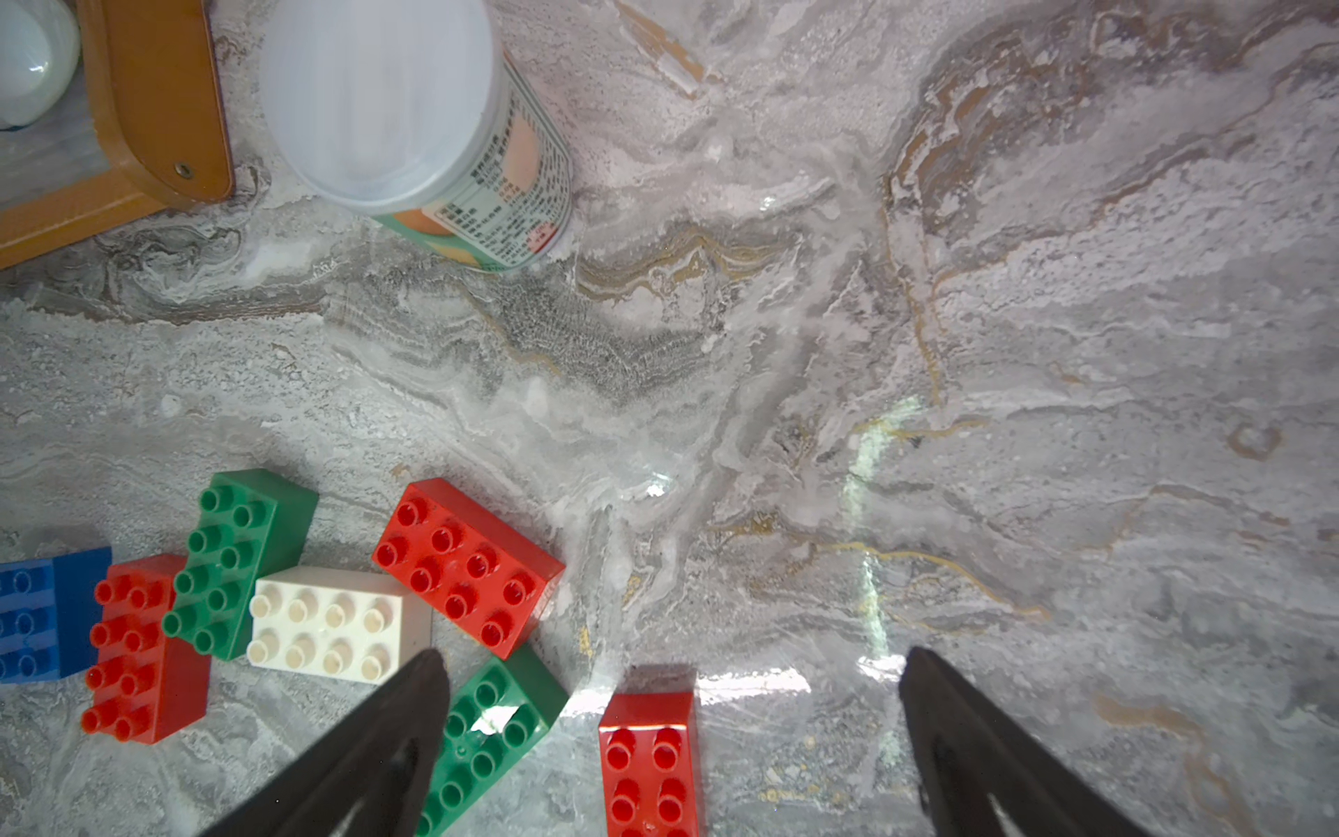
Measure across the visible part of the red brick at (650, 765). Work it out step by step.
Real size: about 3.1 cm
Edge pixels: (601, 768), (695, 763)
Apparent size = sqrt((695 - 601)^2 + (768 - 763)^2) = 94 px
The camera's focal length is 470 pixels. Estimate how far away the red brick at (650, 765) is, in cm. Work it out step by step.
Distance from the camera = focal length * real size / apparent size = 470 * 3.1 / 94 = 15.5 cm
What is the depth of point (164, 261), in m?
0.218
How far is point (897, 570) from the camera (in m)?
0.168
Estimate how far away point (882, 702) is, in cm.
16.7
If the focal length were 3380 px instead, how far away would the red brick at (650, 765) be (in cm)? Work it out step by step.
Distance from the camera = focal length * real size / apparent size = 3380 * 3.1 / 94 = 111.5 cm
